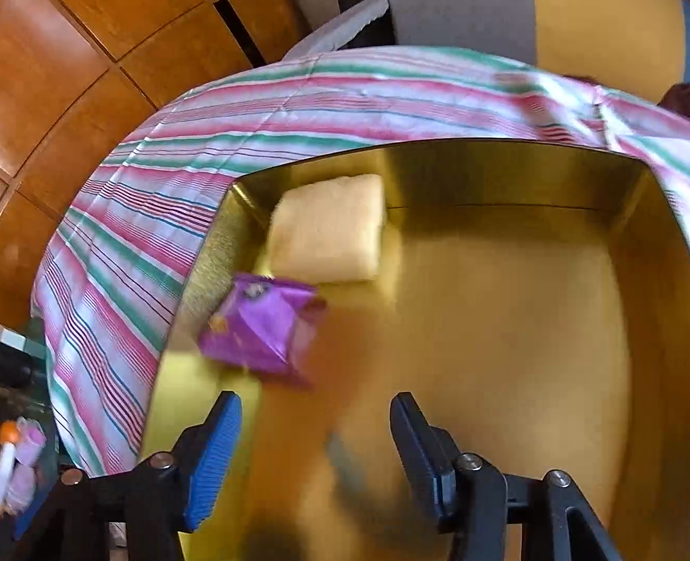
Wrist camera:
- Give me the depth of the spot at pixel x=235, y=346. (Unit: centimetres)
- 16.2 cm
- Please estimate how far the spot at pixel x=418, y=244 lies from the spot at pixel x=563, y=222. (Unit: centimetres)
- 9.8 cm
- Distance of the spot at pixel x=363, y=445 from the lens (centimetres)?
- 14.5 cm
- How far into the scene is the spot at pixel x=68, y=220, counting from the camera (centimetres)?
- 46.9 cm
